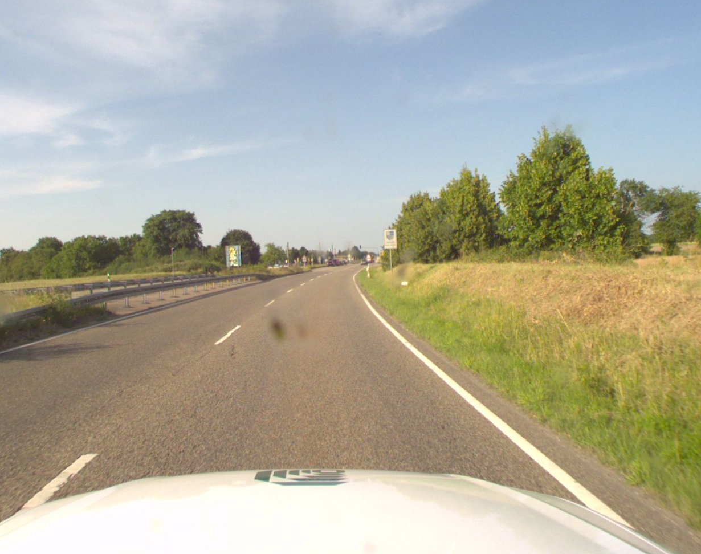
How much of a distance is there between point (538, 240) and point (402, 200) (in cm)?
4659

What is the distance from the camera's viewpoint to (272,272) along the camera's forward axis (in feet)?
184

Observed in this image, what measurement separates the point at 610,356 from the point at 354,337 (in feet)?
17.3

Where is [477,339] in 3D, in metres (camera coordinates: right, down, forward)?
(1.99, 0.98, 9.24)

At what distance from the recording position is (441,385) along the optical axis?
697 cm

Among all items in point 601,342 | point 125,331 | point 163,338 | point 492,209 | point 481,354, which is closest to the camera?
point 601,342

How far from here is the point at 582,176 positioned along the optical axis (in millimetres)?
18874

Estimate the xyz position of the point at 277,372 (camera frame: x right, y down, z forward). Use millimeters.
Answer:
(-1062, 1305, 7674)

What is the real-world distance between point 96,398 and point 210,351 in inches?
132

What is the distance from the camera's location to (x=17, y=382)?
680 centimetres

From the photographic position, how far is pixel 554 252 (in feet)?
60.0

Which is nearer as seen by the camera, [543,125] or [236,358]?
[236,358]

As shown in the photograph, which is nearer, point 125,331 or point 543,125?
point 125,331

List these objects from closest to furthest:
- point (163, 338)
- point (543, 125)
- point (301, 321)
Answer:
point (163, 338)
point (301, 321)
point (543, 125)

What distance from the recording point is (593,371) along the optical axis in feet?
21.8

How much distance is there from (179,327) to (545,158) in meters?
13.4

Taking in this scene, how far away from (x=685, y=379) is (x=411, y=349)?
4.66 m

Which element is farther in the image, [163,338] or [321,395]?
[163,338]

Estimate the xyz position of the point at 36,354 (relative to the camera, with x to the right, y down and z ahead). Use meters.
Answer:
(-5.39, 1.31, 8.93)

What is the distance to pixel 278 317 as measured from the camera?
1524 cm

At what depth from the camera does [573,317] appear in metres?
9.02

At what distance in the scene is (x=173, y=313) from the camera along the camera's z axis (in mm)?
16509

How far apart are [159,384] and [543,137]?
17.1 m
